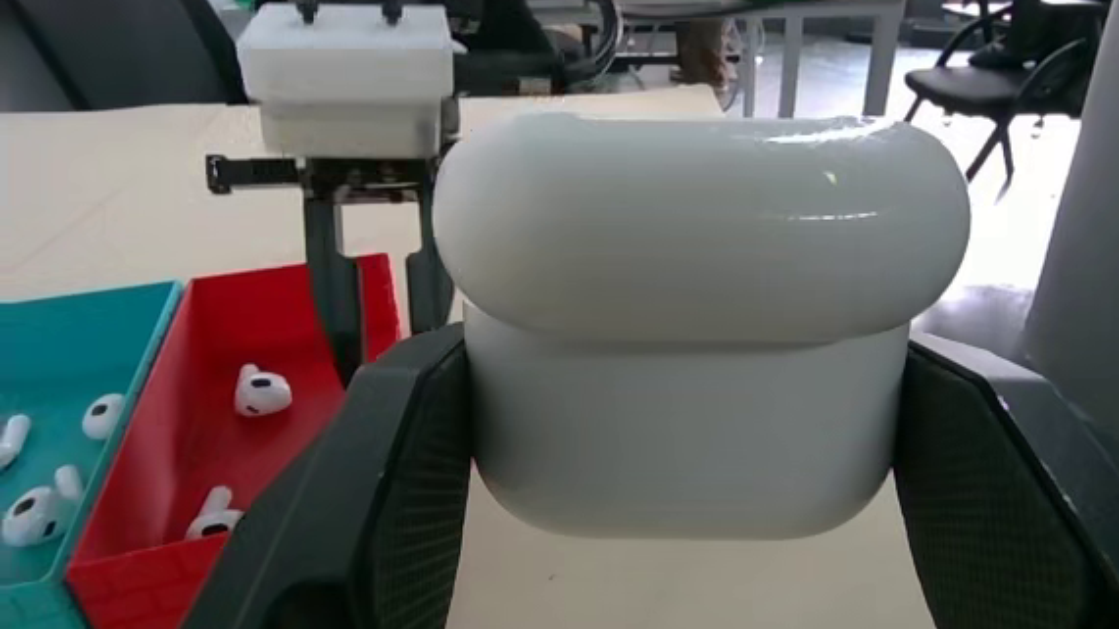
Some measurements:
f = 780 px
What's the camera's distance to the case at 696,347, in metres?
0.080 metres
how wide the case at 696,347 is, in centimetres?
4.9 centimetres
